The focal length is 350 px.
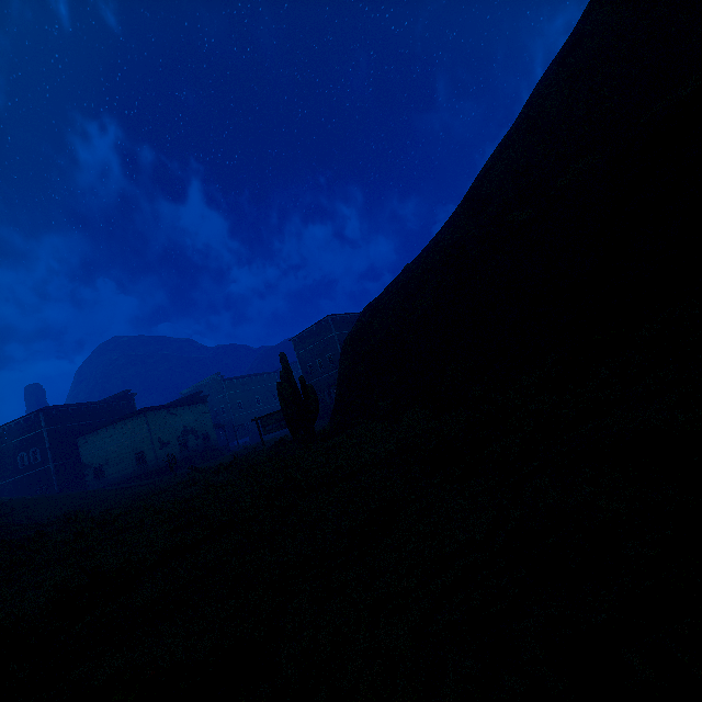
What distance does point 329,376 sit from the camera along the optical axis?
41.4 meters

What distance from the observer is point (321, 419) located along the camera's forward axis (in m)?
41.8

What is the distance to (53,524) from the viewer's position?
61.7ft

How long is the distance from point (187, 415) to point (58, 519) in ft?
79.2

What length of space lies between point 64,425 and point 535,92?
51.8 metres

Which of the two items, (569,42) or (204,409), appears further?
(204,409)

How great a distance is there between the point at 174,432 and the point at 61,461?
12318 mm

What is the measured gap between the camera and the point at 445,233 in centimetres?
1513

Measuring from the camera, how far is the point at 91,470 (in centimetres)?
3912

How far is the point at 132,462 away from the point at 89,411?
11.8 m

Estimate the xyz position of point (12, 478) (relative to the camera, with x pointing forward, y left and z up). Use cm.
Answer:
(3947, 3805, -1437)

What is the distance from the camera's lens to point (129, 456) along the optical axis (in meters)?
37.8

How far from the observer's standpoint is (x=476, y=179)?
14523 millimetres

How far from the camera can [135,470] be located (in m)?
37.5

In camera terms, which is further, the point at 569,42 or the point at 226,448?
the point at 226,448

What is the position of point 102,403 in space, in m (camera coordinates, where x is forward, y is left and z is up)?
(45.44, 32.16, -6.74)

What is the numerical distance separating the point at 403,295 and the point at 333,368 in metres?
26.1

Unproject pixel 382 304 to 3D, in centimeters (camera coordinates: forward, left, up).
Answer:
(1652, -147, 219)

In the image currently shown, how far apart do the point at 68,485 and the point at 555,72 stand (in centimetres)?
5267

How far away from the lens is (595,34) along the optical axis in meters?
10.8
